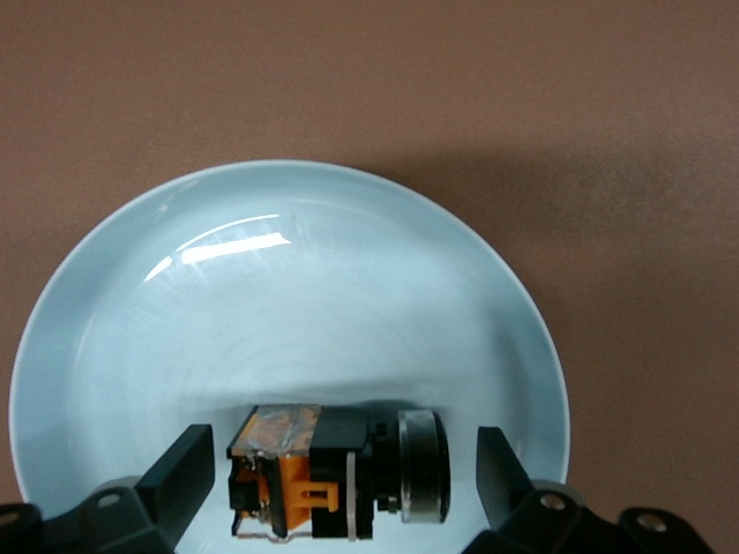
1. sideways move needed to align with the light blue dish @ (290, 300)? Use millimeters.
left 18mm
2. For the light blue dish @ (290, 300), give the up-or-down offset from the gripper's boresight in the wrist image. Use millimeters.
up 57mm
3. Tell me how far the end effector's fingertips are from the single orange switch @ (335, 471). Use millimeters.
34mm
